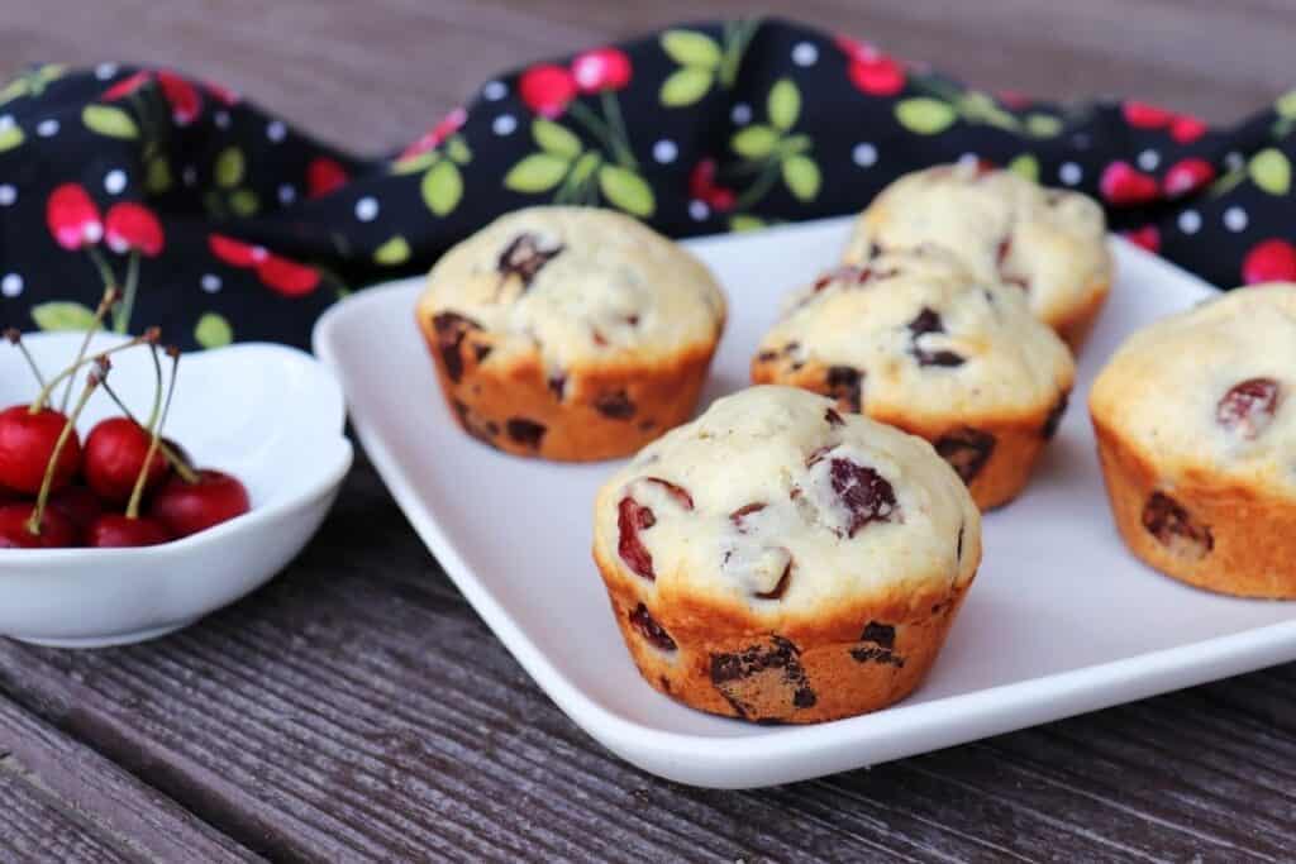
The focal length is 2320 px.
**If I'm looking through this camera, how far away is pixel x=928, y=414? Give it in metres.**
0.486 meters

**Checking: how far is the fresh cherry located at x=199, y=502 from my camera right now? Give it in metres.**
0.460 meters

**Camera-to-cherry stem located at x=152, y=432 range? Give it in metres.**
0.465 meters

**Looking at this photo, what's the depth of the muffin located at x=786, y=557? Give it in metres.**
0.417 meters

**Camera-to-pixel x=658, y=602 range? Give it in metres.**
0.421 meters

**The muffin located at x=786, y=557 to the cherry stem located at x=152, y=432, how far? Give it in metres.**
0.135 meters

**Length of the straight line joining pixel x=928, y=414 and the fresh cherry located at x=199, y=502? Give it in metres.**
0.151 meters

